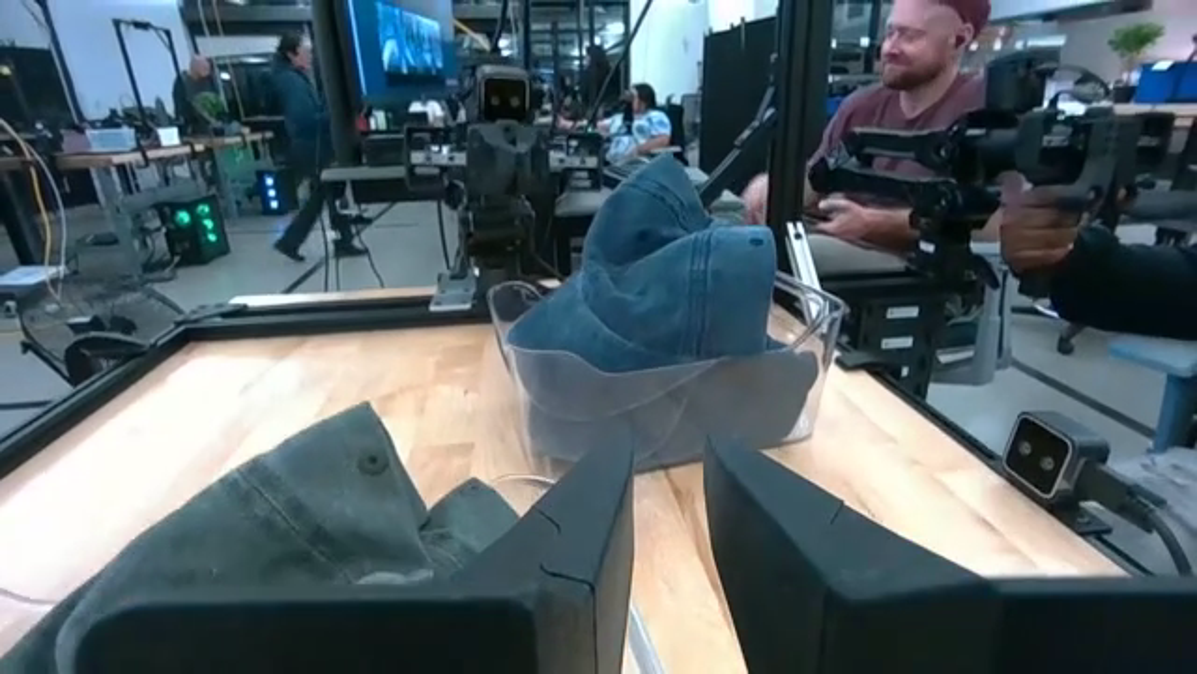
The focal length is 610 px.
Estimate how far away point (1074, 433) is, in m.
0.38
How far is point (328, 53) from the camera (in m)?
0.99
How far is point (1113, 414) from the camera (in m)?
1.94
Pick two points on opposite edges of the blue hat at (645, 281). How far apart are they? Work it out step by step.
Real size ~ 21.9 cm
Edge pixels: (622, 184), (688, 459)
Apparent size = sqrt((688 - 622)**2 + (459 - 184)**2) = 283 px
